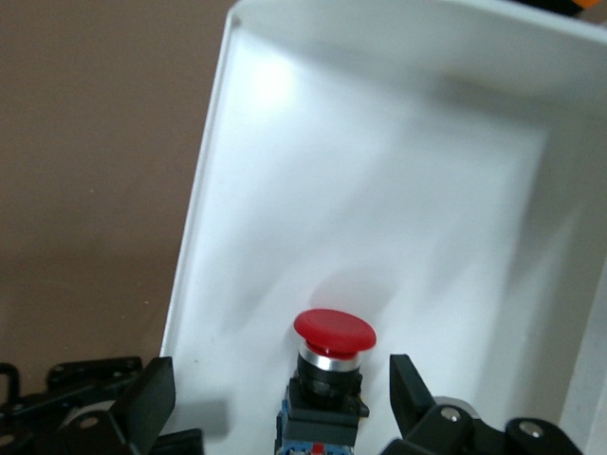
**For this image, determine the depth of point (82, 281).
Options: 178 mm | 324 mm | 590 mm**
324 mm

**What's the depth to point (162, 134)?
Options: 1254 mm | 317 mm | 159 mm | 630 mm**
317 mm

**please estimate depth for the button at (335, 335)
Options: 785 mm | 230 mm | 1449 mm | 425 mm**
230 mm

**Quick one: depth of point (452, 243)?
Options: 85 mm | 262 mm | 149 mm**
262 mm

**From where this photo was taken, how far away is point (561, 426)?
Options: 50 mm | 107 mm | 229 mm | 491 mm**
229 mm

**What's the distance to point (244, 395) from the camera position?
Options: 586 mm | 269 mm | 123 mm**
269 mm

